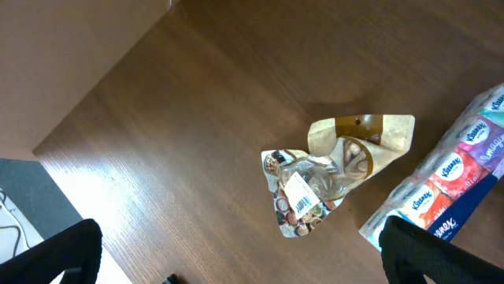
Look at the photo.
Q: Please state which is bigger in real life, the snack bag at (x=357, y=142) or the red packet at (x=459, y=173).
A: snack bag
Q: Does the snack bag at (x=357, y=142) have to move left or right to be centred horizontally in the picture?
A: left
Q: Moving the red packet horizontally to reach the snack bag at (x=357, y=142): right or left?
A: left
